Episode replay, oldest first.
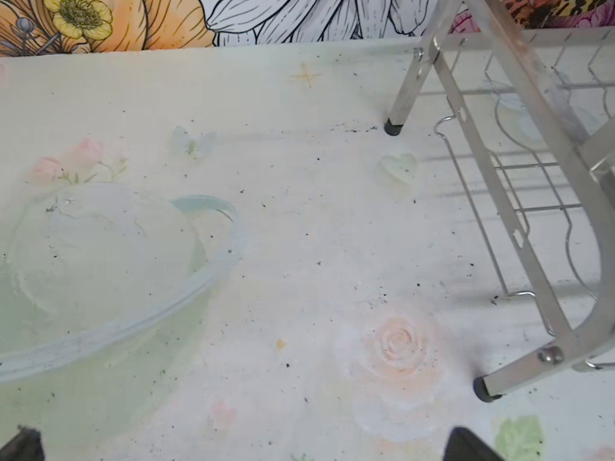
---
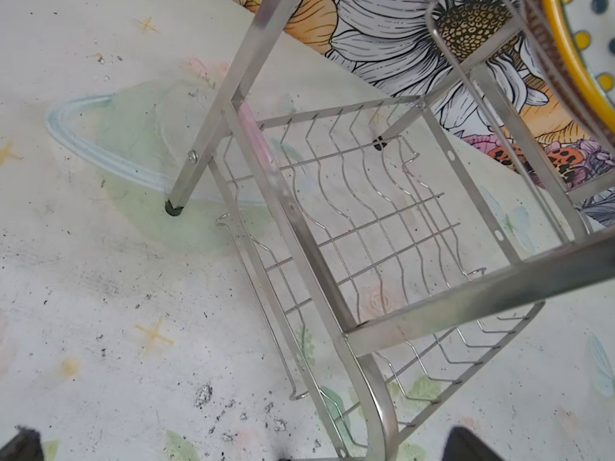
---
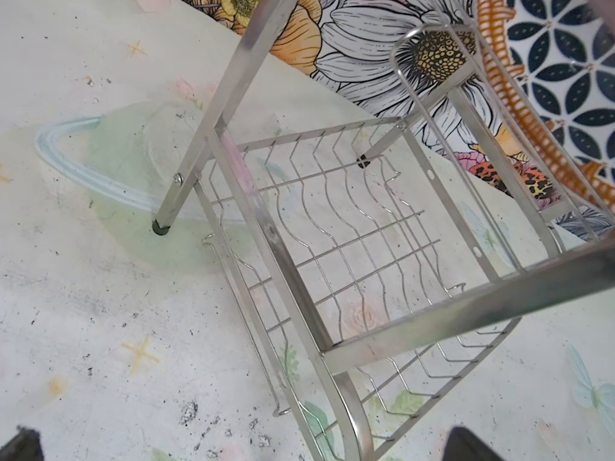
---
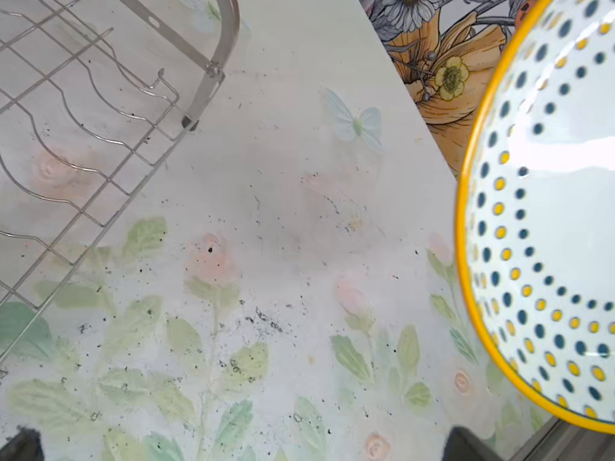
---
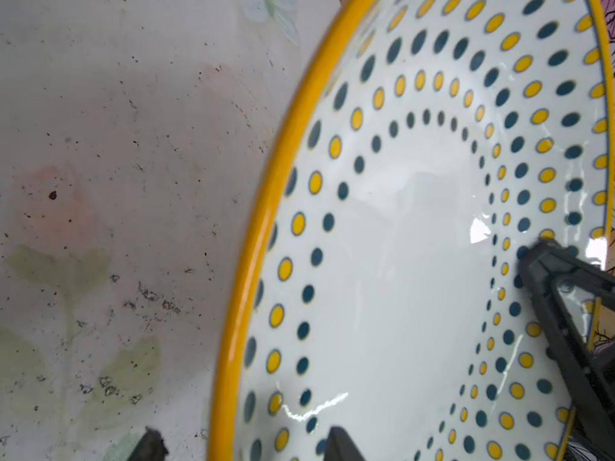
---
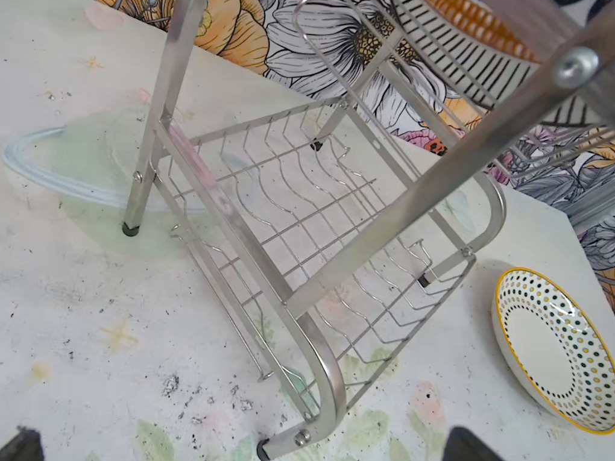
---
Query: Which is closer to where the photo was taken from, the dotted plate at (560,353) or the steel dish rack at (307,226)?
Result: the steel dish rack
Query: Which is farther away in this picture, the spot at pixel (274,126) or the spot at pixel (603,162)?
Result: the spot at pixel (603,162)
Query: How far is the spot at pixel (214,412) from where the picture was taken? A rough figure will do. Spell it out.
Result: thirty-four centimetres
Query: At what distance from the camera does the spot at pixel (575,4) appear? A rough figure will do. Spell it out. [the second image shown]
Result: eighteen centimetres
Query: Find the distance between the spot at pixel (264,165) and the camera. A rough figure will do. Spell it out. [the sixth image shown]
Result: fifty-three centimetres
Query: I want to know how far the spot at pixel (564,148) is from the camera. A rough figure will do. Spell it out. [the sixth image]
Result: eighty-one centimetres
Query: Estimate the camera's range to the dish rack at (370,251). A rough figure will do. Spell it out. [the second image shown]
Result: forty-eight centimetres
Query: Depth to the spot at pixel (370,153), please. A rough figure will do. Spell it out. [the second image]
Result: fifty-five centimetres
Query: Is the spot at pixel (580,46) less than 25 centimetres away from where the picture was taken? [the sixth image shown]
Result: yes
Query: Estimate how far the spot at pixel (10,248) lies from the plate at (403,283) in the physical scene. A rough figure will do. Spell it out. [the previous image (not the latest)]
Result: eighteen centimetres
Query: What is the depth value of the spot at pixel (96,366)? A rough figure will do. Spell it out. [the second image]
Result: twenty-eight centimetres
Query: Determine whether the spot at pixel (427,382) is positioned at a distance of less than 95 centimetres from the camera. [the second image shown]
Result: yes
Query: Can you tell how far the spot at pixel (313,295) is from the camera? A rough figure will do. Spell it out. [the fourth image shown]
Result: forty-two centimetres
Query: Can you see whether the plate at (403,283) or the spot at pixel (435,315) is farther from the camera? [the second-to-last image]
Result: the spot at pixel (435,315)
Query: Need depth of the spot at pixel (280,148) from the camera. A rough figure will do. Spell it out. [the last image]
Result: fifty-six centimetres
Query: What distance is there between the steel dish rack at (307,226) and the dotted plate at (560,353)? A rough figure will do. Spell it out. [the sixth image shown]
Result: forty centimetres
